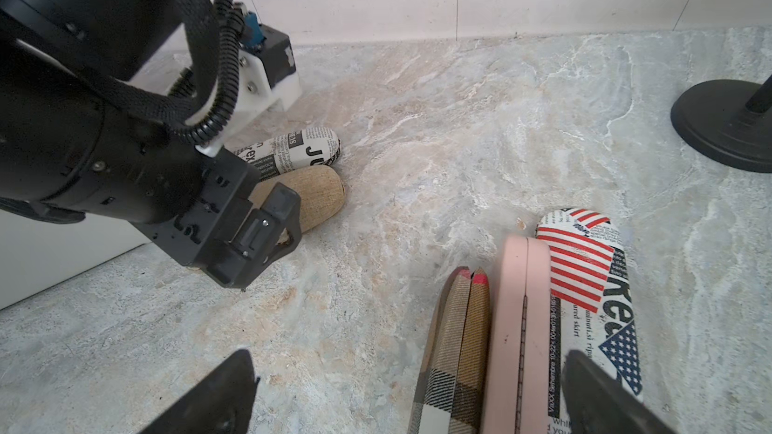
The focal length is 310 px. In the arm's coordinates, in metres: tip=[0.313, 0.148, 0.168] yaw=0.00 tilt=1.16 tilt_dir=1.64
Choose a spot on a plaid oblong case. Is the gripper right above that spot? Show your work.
Plaid oblong case: at (453, 339)
Spot straight below the gripper: (431, 410)
Offset right in the picture ≈ 0.015 m
Offset up in the picture ≈ 0.034 m
Picture right, in the arm's axes = (cos(yaw), sin(yaw)) = (cos(0.00), sin(0.00)) = (1.000, 0.000)
Picture up, in the arm's axes = (-sin(yaw), cos(yaw)) = (0.000, 1.000)
Move = offset right × picture right + offset up × picture up = 0.015 × (1.000, 0.000) + 0.034 × (0.000, 1.000) = (0.015, 0.034) m
Goal = tip + move = (0.313, 0.148) + (0.015, 0.034) = (0.328, 0.182) m
Length of the move = √(0.015² + 0.034²) = 0.037 m
Lined up (within 0.02 m)? 0.037 ≥ 0.02, so no
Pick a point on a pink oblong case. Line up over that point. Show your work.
Pink oblong case: at (516, 325)
Spot straight below the gripper: (431, 410)
Offset right in the picture ≈ 0.052 m
Offset up in the picture ≈ 0.038 m
Picture right, in the arm's axes = (cos(yaw), sin(yaw)) = (cos(0.00), sin(0.00)) = (1.000, 0.000)
Picture up, in the arm's axes = (-sin(yaw), cos(yaw)) = (0.000, 1.000)
Move = offset right × picture right + offset up × picture up = 0.052 × (1.000, 0.000) + 0.038 × (0.000, 1.000) = (0.052, 0.038) m
Goal = tip + move = (0.313, 0.148) + (0.052, 0.038) = (0.365, 0.186) m
Length of the move = √(0.052² + 0.038²) = 0.064 m
Lined up to begin with (within 0.02 m)? 0.064 ≥ 0.02, so no
